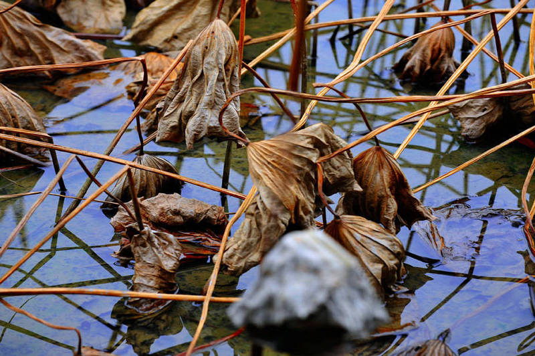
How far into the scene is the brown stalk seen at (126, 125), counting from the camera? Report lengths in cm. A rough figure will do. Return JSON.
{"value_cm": 138}
